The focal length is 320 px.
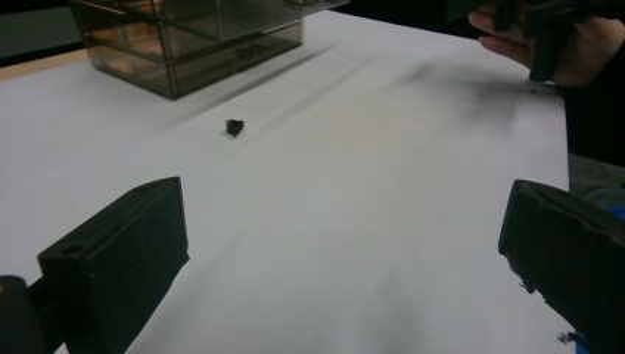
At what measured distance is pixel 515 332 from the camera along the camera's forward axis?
0.511 feet

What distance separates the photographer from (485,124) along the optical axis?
0.319m

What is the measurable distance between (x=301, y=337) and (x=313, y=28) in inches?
20.11

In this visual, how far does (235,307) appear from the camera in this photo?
0.156 metres

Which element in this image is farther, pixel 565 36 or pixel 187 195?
pixel 565 36

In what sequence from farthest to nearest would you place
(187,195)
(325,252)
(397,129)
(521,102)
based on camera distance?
(521,102)
(397,129)
(187,195)
(325,252)

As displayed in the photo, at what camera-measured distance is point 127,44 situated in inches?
12.02

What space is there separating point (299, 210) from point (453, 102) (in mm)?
240

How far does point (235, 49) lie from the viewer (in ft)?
1.177

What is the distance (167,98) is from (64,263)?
29.6 cm

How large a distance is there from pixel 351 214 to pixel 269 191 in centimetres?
5.9

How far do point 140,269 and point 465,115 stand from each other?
33.8 centimetres

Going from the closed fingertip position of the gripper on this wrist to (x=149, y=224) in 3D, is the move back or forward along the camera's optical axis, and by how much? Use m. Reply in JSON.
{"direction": "back", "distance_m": 0.042}

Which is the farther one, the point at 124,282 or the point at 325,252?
the point at 325,252

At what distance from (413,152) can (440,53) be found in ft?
0.948

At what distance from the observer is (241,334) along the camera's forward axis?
0.147 meters

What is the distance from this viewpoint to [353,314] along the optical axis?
15.8 cm

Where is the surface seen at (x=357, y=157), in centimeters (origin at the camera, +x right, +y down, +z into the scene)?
(3.6, -1.7, 26.1)

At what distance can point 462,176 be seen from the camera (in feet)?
0.823

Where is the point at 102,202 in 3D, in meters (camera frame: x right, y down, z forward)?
(-0.135, 0.016, 0.204)

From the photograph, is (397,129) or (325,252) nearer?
(325,252)

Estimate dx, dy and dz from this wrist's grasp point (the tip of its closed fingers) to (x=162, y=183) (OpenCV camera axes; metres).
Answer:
(-0.047, -0.006, -0.033)

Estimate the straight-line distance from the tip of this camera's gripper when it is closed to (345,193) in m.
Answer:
0.113

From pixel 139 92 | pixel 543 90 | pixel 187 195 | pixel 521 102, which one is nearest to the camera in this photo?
pixel 187 195

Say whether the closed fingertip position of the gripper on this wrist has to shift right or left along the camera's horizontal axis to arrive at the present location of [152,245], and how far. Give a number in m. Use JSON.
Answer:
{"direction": "left", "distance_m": 0.046}

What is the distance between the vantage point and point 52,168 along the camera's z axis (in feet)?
0.739

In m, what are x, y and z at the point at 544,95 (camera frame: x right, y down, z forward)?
(0.283, -0.100, 0.387)
